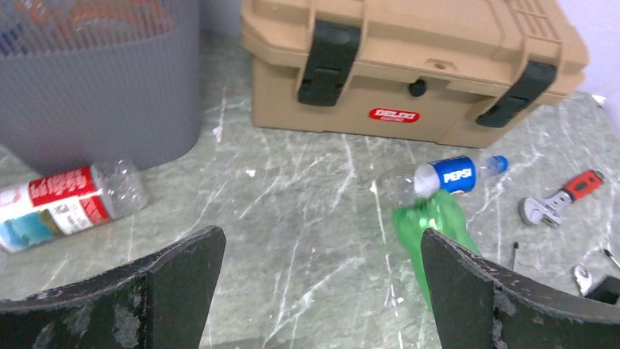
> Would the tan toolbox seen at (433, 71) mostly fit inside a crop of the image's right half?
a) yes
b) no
a)
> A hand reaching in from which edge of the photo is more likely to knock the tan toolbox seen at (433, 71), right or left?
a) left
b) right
b)
